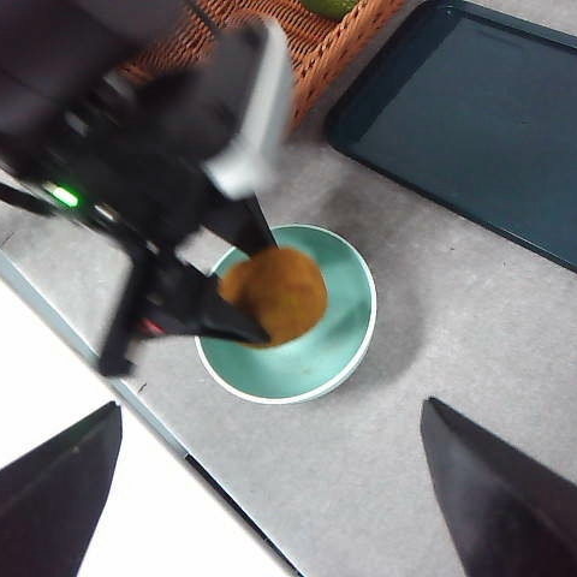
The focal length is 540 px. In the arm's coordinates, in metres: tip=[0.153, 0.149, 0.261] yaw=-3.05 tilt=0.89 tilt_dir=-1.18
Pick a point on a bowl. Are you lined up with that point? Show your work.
Bowl: at (341, 341)
Spot straight below the gripper: (408, 508)
Offset right in the picture: about -0.030 m
Offset up in the picture: about 0.103 m
Picture right, in the arm's axes = (cos(yaw), sin(yaw)) = (cos(-3.05), sin(-3.05)) = (-0.996, -0.091)
Picture up, in the arm's axes = (-sin(yaw), cos(yaw)) = (0.091, -0.996)
Move = offset right * picture right + offset up * picture up = -0.030 * (-0.996, -0.091) + 0.103 * (0.091, -0.996) = (0.039, -0.100) m
New position = tip + move = (0.153, 0.149) + (0.039, -0.100) = (0.192, 0.049) m
Length of the move = sqrt(0.039^2 + (-0.100)^2) = 0.107 m
Lined up (within 0.02 m)? 0.107 >= 0.02, so no
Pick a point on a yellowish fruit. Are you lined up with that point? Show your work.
Yellowish fruit: at (272, 295)
Spot straight below the gripper: (408, 508)
Offset right in the picture: about -0.047 m
Offset up in the picture: about 0.098 m
Picture right, in the arm's axes = (cos(yaw), sin(yaw)) = (cos(-3.05), sin(-3.05)) = (-0.996, -0.091)
Picture up, in the arm's axes = (-sin(yaw), cos(yaw)) = (0.091, -0.996)
Move = offset right * picture right + offset up * picture up = -0.047 * (-0.996, -0.091) + 0.098 * (0.091, -0.996) = (0.056, -0.093) m
New position = tip + move = (0.153, 0.149) + (0.056, -0.093) = (0.209, 0.056) m
Length of the move = sqrt(0.056^2 + (-0.093)^2) = 0.109 m
Lined up (within 0.02 m)? 0.109 >= 0.02, so no
